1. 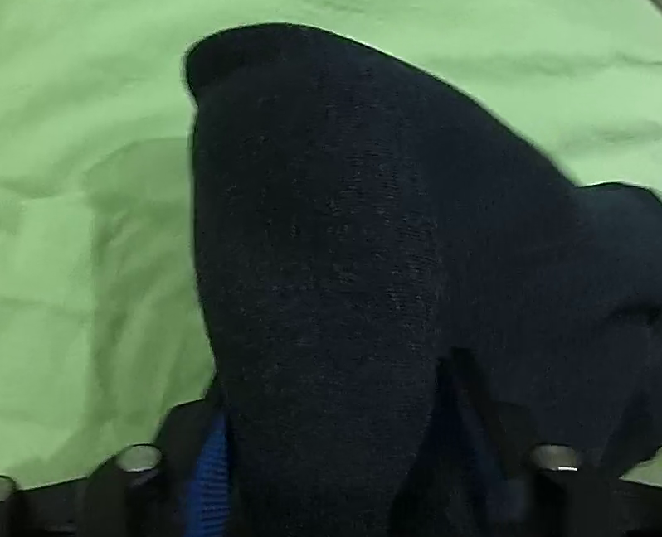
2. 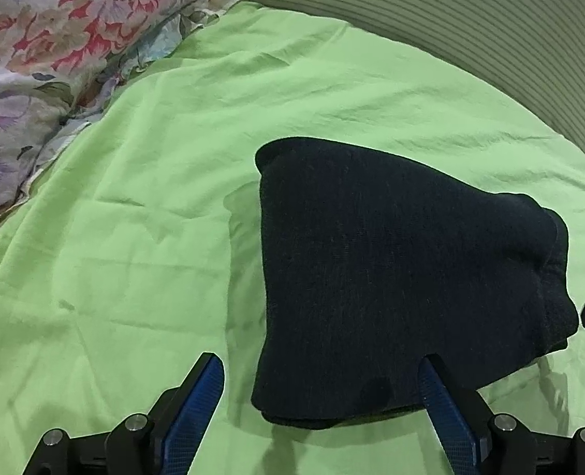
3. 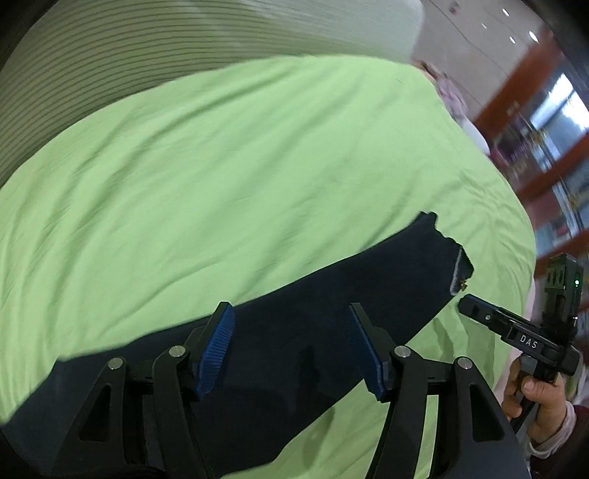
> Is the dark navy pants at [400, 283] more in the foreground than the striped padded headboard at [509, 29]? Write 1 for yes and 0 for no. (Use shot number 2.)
1
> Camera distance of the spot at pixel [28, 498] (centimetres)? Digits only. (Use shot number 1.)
7.2
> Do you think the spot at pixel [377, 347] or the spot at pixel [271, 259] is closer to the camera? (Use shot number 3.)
spot at pixel [377, 347]
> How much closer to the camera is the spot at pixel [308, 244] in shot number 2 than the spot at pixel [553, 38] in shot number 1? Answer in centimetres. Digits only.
12.6
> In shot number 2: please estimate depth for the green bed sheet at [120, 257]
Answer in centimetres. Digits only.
21.1
